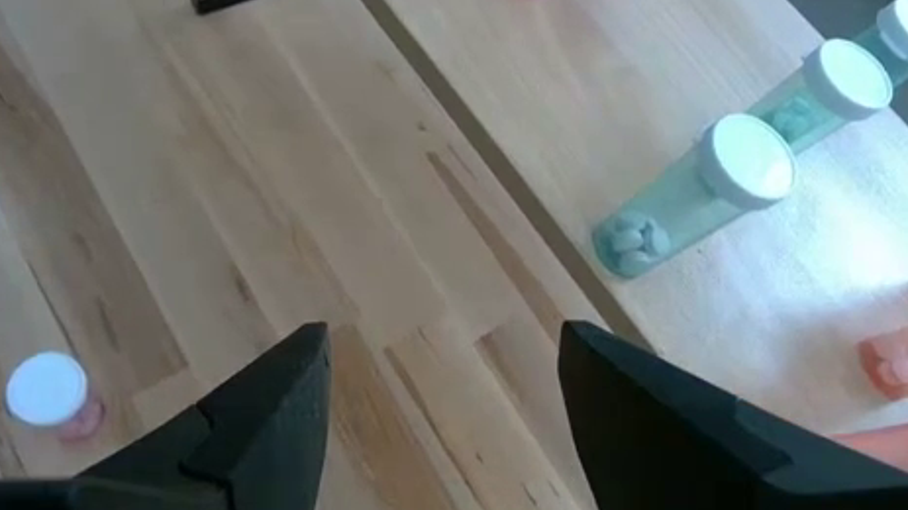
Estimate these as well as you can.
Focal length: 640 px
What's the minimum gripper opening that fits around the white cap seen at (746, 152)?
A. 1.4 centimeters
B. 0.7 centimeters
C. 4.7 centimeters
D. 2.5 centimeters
D
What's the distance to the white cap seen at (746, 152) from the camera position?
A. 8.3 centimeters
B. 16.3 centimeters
B
